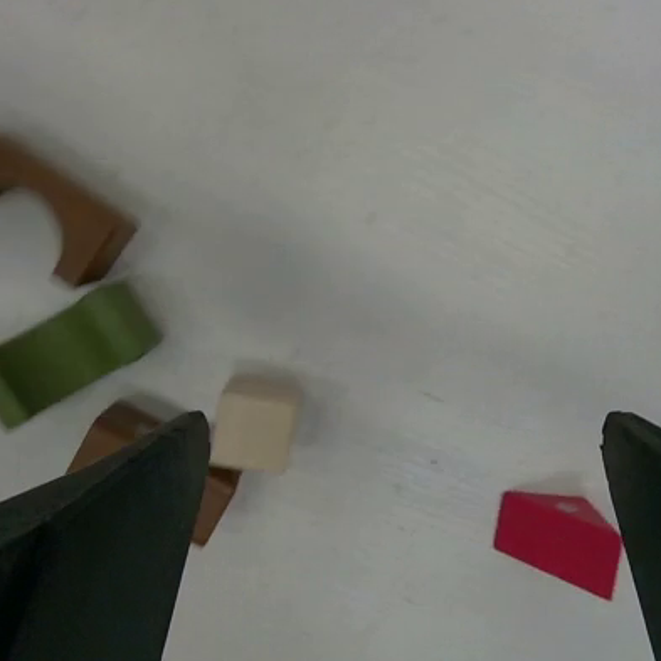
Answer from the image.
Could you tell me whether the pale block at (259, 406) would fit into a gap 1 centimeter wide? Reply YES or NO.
NO
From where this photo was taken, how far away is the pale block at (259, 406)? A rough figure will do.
approximately 25 centimeters
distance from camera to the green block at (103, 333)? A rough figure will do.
approximately 25 centimeters
